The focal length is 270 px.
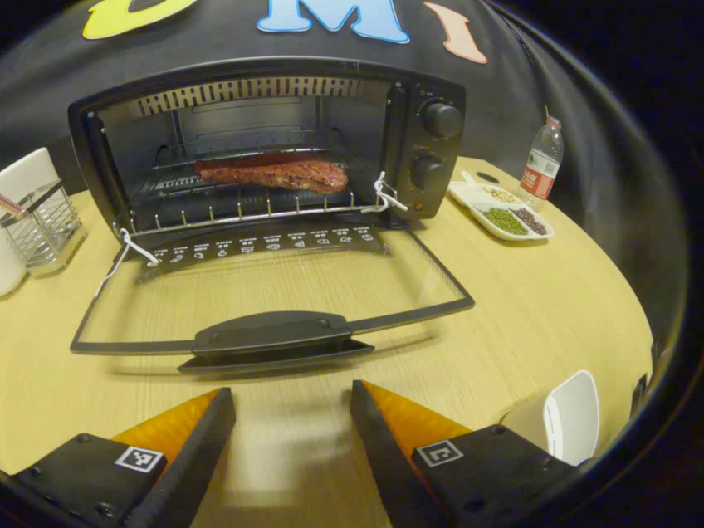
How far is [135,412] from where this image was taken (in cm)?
10.9

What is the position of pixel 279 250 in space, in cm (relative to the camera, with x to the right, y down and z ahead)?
(-7.1, -1.6, 25.5)

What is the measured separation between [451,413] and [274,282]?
0.624 ft

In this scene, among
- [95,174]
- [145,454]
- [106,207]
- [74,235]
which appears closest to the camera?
[145,454]

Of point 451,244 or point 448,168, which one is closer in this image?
point 448,168

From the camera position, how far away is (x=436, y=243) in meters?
0.306

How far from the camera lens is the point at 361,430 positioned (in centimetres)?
11.4

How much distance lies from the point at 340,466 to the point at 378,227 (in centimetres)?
26.2

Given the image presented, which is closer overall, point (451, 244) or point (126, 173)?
point (126, 173)

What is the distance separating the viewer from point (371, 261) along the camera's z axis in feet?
0.855

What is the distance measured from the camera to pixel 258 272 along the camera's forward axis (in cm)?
23.1

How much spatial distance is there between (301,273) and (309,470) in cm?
18.3

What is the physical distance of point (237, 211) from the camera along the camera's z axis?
0.249 meters

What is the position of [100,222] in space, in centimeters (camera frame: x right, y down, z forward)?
(-38.3, -8.2, 27.2)

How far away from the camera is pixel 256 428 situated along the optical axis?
0.127m

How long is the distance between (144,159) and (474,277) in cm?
41.3

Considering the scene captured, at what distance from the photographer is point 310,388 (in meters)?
0.158
